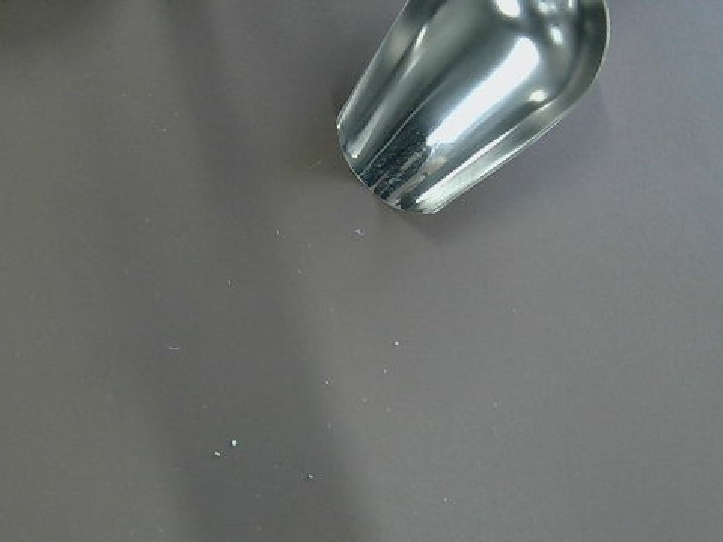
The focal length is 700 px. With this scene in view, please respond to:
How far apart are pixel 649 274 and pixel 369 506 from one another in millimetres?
193

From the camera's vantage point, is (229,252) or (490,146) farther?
(229,252)

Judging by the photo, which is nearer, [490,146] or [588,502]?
[490,146]

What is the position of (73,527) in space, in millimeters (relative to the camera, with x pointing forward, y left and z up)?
(389, 157, -140)

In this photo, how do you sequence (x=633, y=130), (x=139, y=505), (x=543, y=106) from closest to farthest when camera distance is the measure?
(x=543, y=106)
(x=633, y=130)
(x=139, y=505)

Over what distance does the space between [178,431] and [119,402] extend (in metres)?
0.036

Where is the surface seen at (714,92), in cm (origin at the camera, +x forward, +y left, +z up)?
(35.9, -18.6, 9.4)

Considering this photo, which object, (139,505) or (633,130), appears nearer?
(633,130)

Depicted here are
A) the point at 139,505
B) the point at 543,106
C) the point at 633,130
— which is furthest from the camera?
the point at 139,505

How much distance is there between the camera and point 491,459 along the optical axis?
373mm

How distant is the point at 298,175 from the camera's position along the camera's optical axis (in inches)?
14.75

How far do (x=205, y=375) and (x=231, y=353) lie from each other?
1.9 cm

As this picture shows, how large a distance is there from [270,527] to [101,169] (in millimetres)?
215

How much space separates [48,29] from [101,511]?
0.872 ft

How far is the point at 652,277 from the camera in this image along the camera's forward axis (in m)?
0.364

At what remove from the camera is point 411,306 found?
0.373 metres

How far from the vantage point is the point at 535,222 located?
36.7 cm

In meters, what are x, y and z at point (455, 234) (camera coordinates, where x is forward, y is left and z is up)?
(0.370, -0.050, 0.020)

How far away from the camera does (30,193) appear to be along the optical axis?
0.384 metres

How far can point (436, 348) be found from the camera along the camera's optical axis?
1.223ft

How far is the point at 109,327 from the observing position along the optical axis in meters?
0.384

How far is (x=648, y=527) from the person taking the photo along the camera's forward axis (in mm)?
369

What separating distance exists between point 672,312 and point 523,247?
8.4cm
